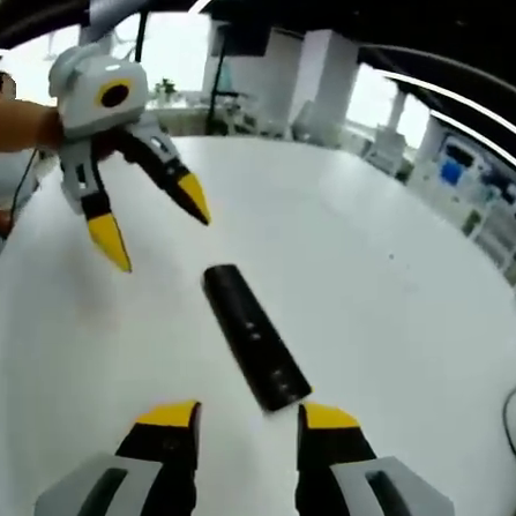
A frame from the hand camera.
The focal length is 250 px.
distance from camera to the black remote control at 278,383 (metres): 0.18
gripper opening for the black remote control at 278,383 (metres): 0.04
